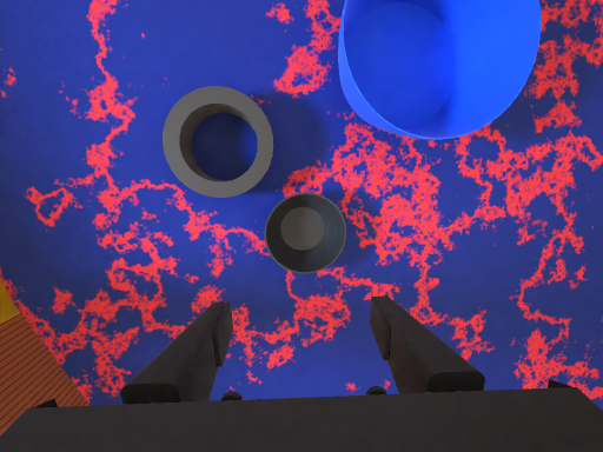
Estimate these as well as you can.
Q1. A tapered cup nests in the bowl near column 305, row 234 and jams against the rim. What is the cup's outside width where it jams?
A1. ~3.4 inches.

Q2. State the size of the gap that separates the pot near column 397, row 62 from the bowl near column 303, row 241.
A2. ~3.5 inches.

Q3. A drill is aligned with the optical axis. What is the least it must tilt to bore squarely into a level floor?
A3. ~11 degrees.

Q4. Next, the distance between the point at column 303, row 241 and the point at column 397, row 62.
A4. ~9.2 inches.

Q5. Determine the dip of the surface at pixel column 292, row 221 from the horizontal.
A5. ~0 degrees.

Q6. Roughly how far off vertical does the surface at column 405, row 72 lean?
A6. ~90 degrees.

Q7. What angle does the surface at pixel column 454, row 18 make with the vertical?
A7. ~14 degrees.

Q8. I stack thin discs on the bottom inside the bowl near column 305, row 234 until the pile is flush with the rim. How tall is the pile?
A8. ~1.3 inches.

